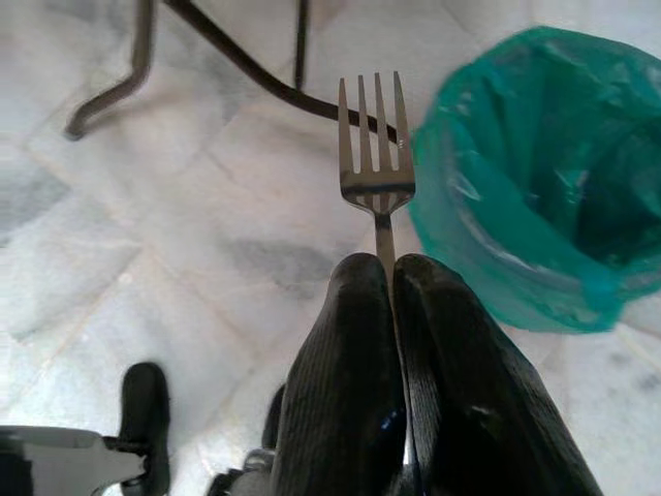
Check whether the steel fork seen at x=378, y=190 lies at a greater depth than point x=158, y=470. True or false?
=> False
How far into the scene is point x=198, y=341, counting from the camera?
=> 651 mm
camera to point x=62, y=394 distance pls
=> 646 mm
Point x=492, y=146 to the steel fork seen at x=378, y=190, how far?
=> 344 mm
